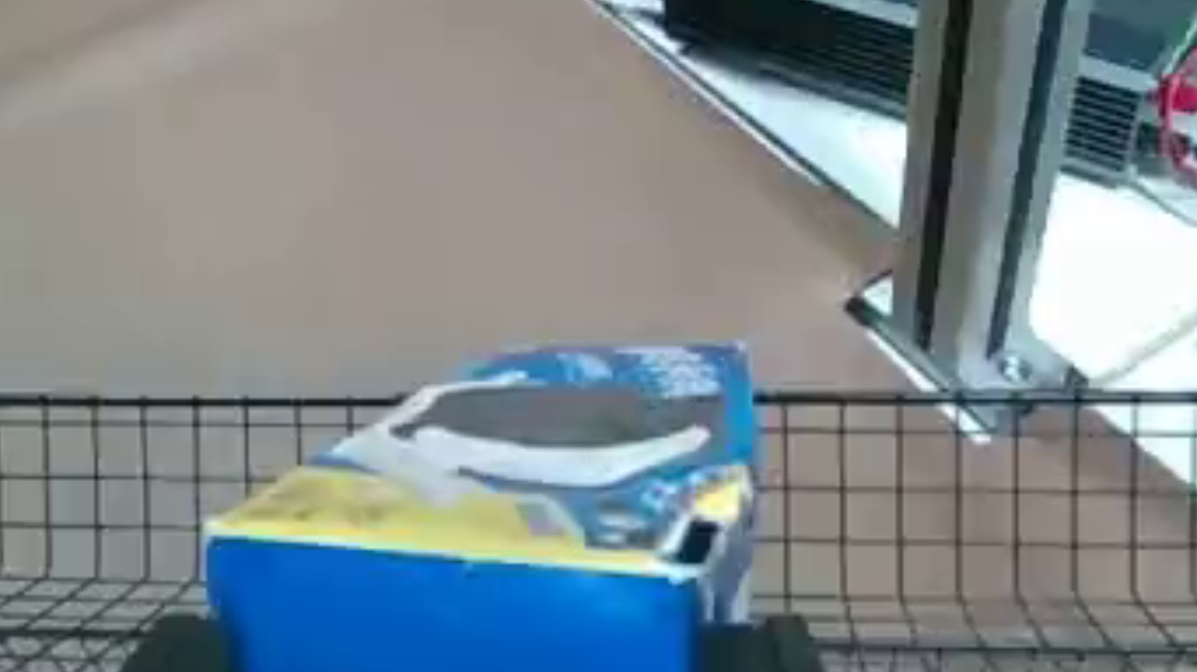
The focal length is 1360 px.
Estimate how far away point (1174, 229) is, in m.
0.579
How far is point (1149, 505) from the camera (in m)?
0.480
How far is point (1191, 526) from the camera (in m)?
0.470
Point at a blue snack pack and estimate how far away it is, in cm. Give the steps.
Location: (460, 607)
Edge pixels: (239, 654), (691, 654)
Size in the image = 691 - 239 = 452 px
Real size ≈ 4.2 cm
Distance from the camera = focal length · real size / size in the image = 1360 · 4.2 / 452 = 12.6 cm
